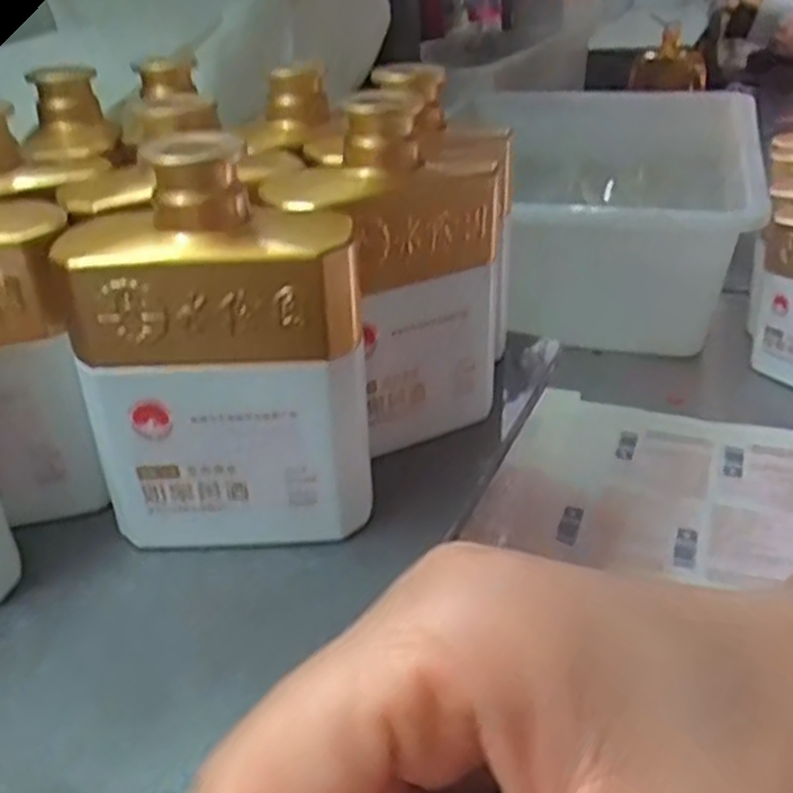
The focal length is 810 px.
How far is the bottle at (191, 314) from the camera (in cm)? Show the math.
Edge pixels: (210, 130), (210, 546)
Physical size ≈ 17.0 cm
Size in pixels = 546 − 130 = 416 px
Distance = focal length × physical size / size in pixels = 810 × 17.0 / 416 = 33.1 cm
